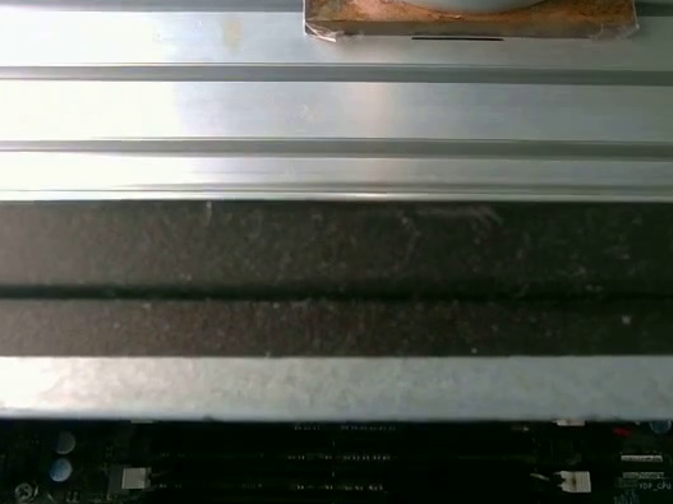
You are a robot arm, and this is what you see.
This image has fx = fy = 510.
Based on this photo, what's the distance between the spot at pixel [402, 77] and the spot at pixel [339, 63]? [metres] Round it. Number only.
0.03

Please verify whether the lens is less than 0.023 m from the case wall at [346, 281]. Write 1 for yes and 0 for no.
0

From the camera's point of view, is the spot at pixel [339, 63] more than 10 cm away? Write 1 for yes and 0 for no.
1

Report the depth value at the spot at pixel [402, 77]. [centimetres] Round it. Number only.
25

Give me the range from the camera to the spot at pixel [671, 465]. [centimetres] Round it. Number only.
18

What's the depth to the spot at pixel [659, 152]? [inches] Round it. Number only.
9

